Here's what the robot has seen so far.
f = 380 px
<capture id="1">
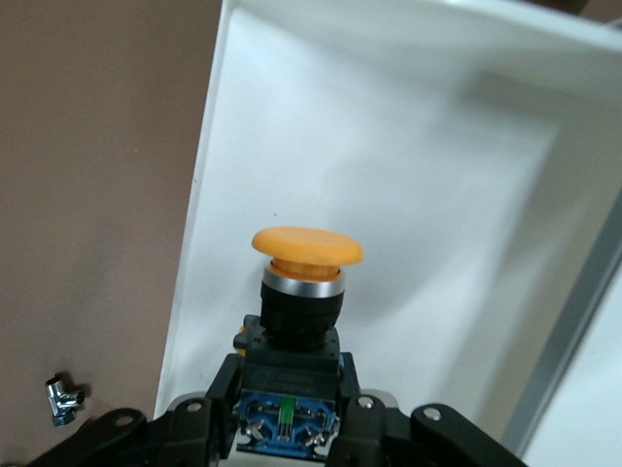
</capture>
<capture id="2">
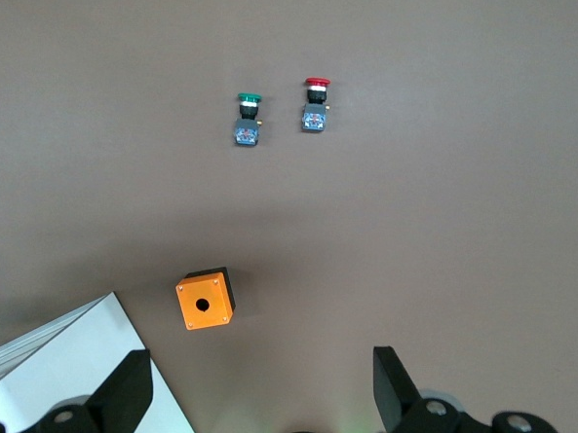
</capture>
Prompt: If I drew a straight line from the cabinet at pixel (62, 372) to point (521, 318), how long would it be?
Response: about 71.8 cm

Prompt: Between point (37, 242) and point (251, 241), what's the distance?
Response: about 38.3 cm

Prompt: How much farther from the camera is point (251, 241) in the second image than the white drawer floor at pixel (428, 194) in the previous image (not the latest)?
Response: 38.1 cm

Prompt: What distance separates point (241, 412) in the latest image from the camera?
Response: about 70.7 cm

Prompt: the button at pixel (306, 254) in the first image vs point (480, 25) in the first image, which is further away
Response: point (480, 25) in the first image

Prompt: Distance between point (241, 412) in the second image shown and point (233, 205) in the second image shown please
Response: about 39.5 cm

